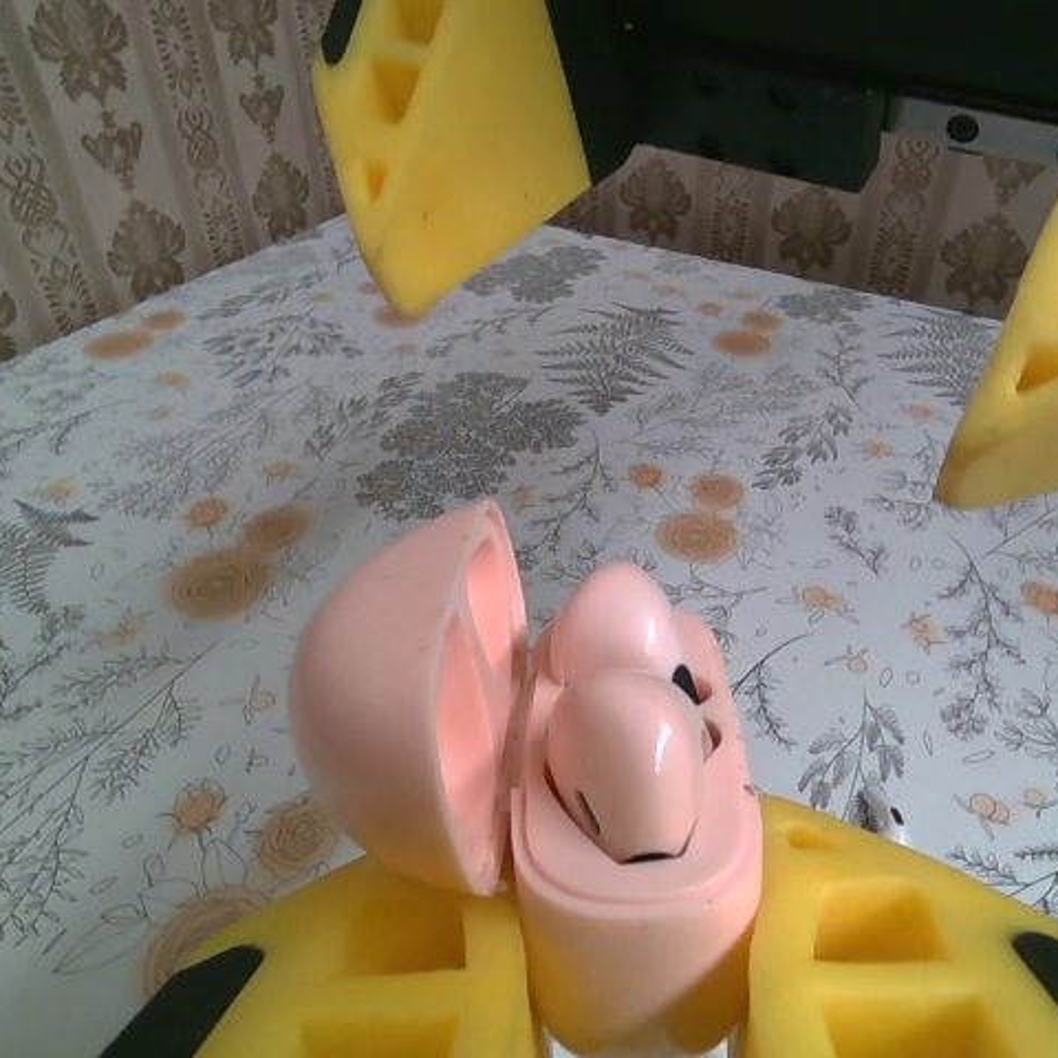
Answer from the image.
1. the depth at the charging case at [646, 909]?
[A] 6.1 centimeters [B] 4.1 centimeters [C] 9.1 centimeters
[A]
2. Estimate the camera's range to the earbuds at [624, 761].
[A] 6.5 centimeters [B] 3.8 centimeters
[A]
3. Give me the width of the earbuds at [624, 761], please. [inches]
0.5 inches
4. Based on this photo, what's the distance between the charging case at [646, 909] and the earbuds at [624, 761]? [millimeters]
10 millimeters
